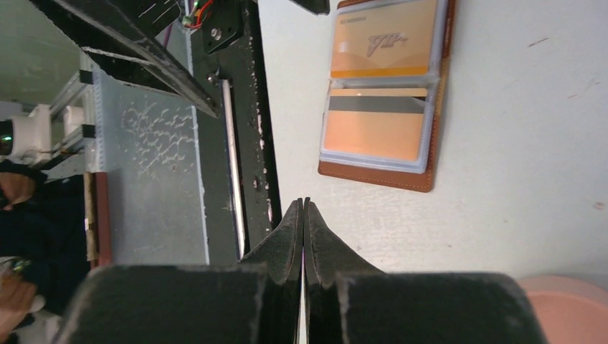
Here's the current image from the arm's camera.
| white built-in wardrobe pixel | White built-in wardrobe not visible. |
| farthest of pixel (65, 205) and pixel (498, 82) | Pixel (65, 205). |
| open wallet pixel | (376, 177) |
